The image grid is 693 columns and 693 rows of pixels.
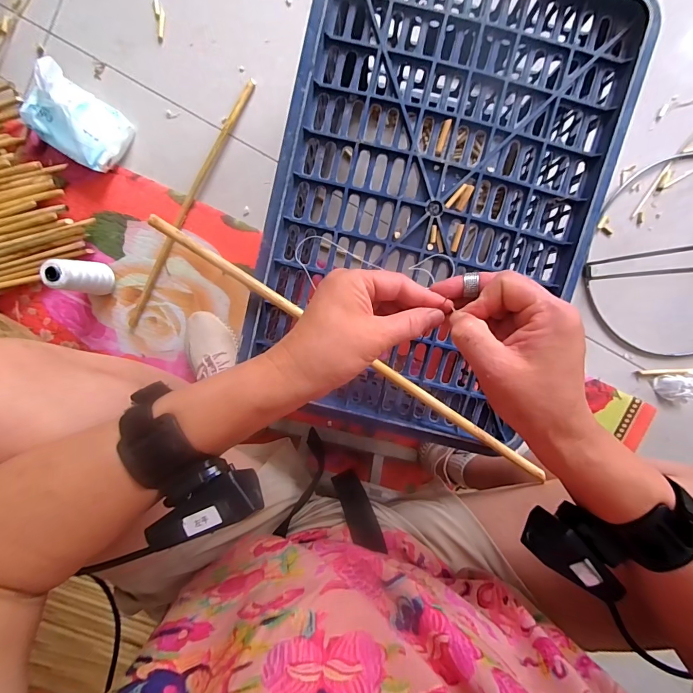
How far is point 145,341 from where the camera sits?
2.176ft

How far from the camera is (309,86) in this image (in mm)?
353

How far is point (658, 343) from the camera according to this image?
0.725 m

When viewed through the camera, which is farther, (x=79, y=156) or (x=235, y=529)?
(x=79, y=156)

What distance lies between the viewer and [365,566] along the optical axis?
0.299m

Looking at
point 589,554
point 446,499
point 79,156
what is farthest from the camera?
point 79,156

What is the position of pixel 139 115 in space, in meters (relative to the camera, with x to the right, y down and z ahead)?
(-0.357, -0.397, 0.618)

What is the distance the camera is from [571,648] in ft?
0.844

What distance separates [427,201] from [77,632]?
1016mm

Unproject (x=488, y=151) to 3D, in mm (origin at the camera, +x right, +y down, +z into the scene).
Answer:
(144, -198, 364)

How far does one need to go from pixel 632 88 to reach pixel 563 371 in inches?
13.32

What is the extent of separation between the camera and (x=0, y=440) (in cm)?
22.4

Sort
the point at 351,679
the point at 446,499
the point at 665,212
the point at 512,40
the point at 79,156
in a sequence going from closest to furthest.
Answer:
the point at 351,679 < the point at 512,40 < the point at 446,499 < the point at 79,156 < the point at 665,212

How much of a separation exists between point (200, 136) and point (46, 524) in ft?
2.086

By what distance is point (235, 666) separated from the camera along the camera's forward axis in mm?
191

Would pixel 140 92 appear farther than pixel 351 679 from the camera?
Yes

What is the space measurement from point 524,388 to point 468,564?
267 mm

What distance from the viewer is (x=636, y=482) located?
0.698 ft

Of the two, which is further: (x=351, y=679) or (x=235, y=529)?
(x=235, y=529)

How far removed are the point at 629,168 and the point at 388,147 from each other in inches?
20.92

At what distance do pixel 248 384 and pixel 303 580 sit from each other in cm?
15.9

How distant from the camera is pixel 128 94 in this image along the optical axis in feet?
2.015

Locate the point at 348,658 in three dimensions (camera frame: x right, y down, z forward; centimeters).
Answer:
(0.1, 18.3, 21.0)
